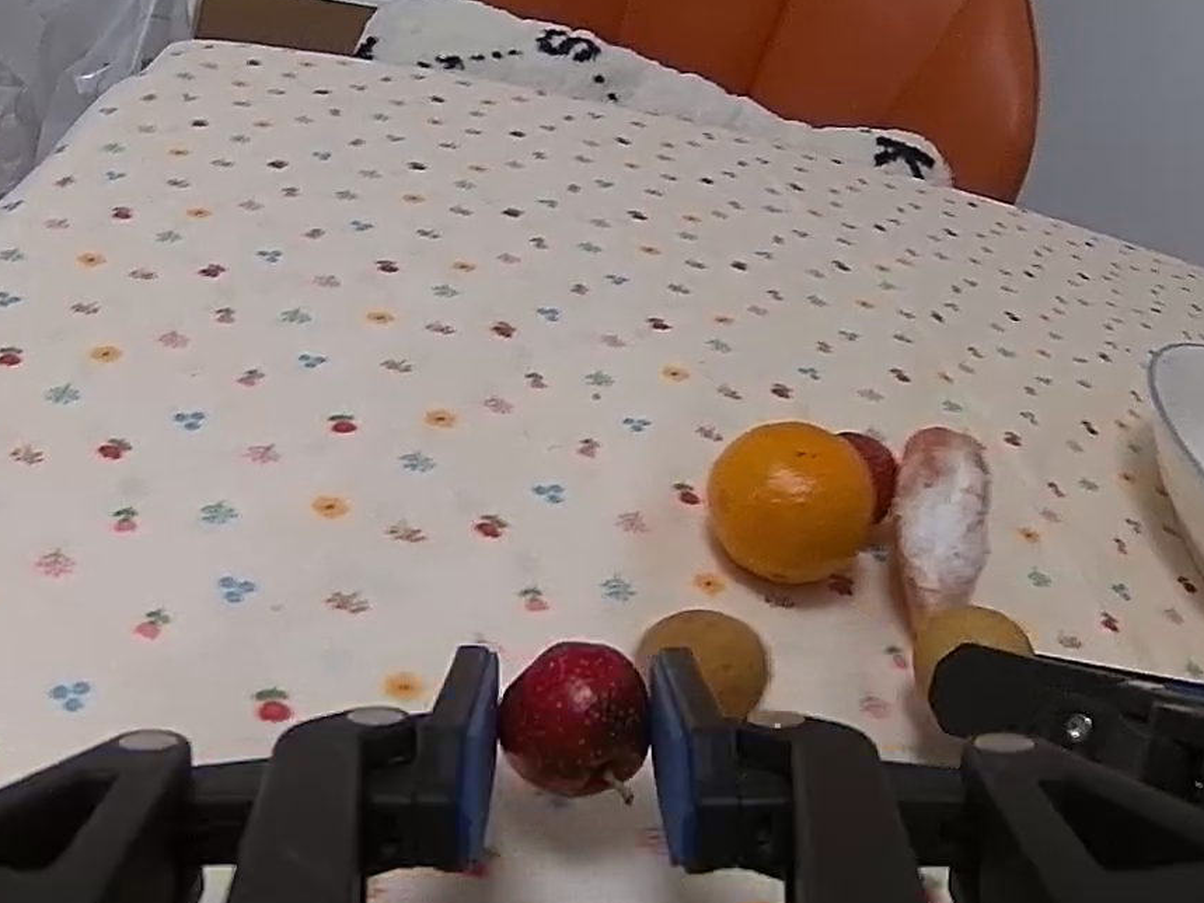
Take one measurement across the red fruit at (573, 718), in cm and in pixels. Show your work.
Actual span ≈ 2.2 cm
Endpoints: (573, 641), (573, 795)
Apparent span = 795 - 641 = 154 px
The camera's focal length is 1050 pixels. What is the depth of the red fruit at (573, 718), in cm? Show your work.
Distance from the camera = focal length × actual span / apparent span = 1050 × 2.2 / 154 = 15.0 cm
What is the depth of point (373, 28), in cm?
79.0
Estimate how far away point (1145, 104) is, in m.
1.37
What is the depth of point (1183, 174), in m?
1.29
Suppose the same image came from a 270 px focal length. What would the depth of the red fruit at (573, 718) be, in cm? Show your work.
Distance from the camera = focal length × actual span / apparent span = 270 × 2.2 / 154 = 3.9 cm
